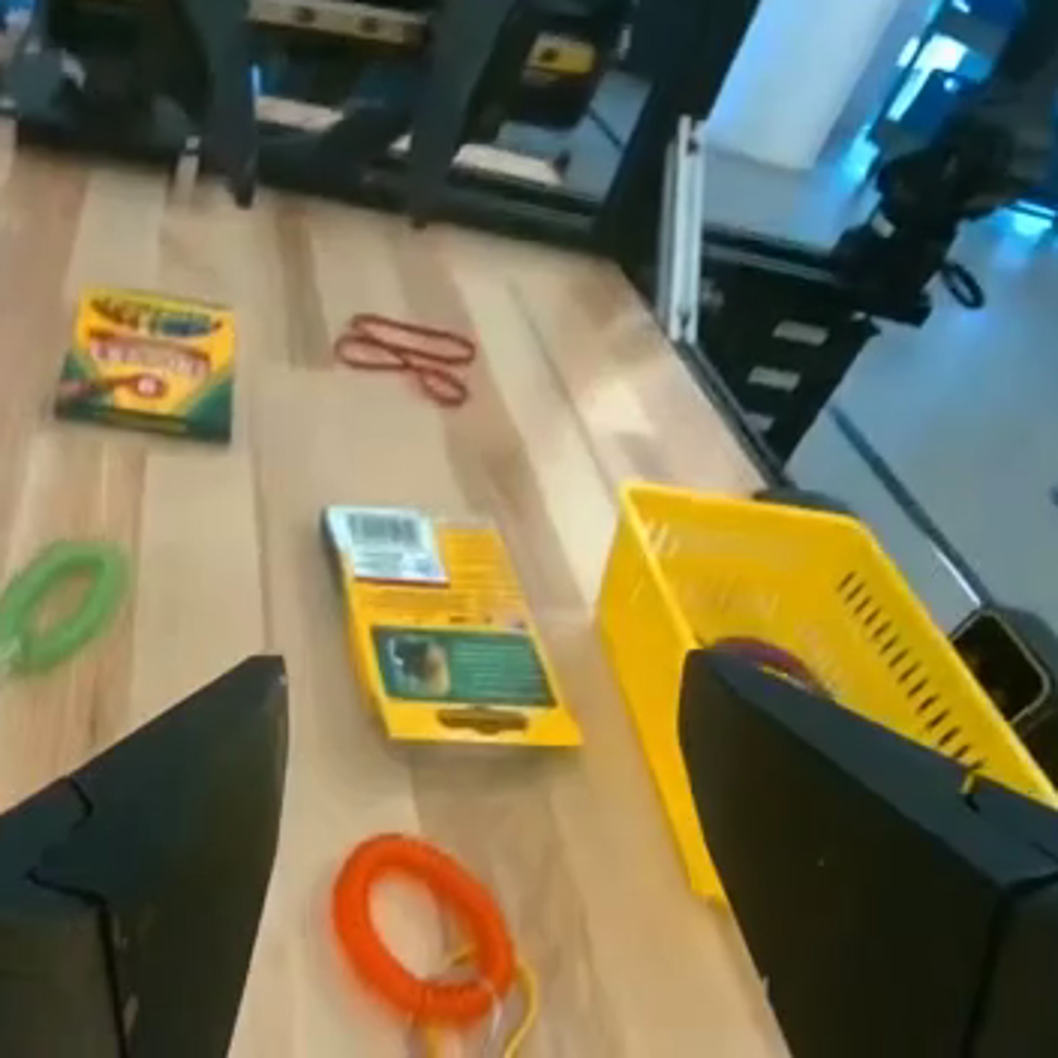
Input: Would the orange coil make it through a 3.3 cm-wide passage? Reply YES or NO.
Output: NO
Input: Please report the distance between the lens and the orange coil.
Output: ~24.8 cm
